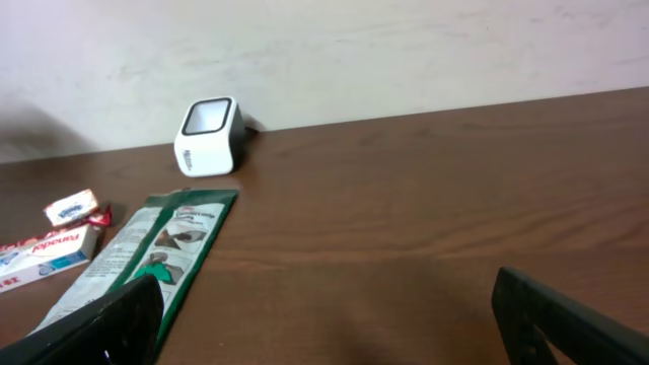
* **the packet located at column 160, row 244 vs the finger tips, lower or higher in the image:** higher
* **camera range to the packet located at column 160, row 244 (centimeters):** 36.0
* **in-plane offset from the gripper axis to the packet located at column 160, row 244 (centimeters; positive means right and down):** -17.8, 14.2
